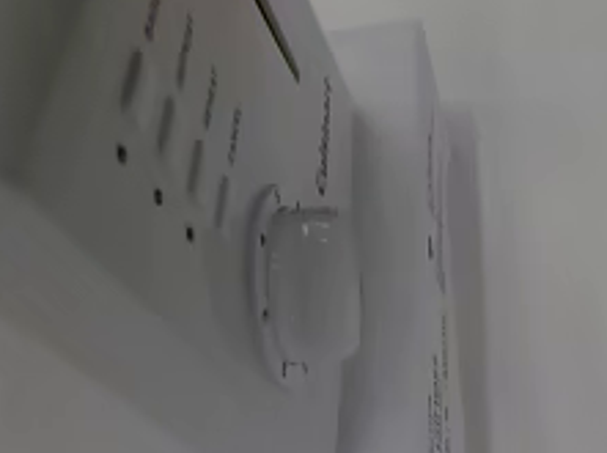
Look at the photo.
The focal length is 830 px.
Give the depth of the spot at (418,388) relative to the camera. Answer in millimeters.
248
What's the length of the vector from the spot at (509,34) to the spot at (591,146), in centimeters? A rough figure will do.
7
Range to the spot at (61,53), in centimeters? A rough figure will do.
12
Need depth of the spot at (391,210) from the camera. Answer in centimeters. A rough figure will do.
28
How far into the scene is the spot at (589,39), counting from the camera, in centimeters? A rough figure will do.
37
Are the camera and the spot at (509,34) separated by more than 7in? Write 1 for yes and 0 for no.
1
